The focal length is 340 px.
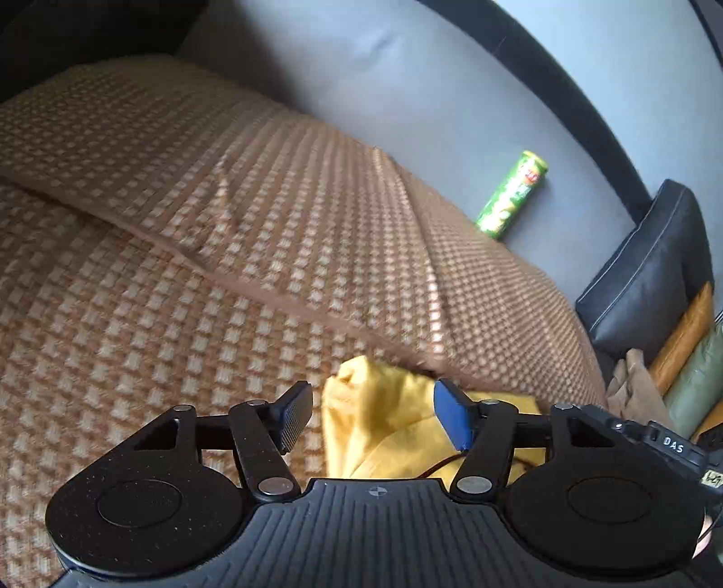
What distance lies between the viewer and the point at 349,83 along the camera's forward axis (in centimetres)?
52.1

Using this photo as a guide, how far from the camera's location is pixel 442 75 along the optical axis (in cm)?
52.4

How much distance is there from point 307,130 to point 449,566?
0.515 m

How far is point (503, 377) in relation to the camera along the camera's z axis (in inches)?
14.59

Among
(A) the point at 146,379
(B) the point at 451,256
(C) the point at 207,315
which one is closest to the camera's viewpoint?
(A) the point at 146,379

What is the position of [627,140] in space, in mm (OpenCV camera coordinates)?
(667, -425, 607)

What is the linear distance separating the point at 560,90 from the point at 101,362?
865 mm

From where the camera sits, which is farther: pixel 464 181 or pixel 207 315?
pixel 464 181

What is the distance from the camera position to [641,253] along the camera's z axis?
2.209ft

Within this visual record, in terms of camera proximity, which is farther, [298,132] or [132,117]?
[298,132]

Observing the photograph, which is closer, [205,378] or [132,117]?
[205,378]

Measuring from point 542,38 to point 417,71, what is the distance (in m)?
0.311

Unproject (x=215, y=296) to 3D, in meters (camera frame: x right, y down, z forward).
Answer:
(-0.107, -0.004, 0.210)

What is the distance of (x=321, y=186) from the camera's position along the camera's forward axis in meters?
0.359

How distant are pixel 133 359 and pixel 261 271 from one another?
0.121 meters

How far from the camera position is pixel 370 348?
27.2 cm

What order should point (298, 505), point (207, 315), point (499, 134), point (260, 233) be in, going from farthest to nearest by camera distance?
point (499, 134) → point (260, 233) → point (207, 315) → point (298, 505)

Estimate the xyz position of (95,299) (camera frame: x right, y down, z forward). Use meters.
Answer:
(-0.165, -0.002, 0.148)

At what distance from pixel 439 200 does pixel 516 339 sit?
32.1 cm

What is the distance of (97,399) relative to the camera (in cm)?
12.6

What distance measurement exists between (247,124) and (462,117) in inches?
17.04

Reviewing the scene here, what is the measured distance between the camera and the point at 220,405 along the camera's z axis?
17.6 centimetres

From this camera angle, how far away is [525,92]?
1.795 ft
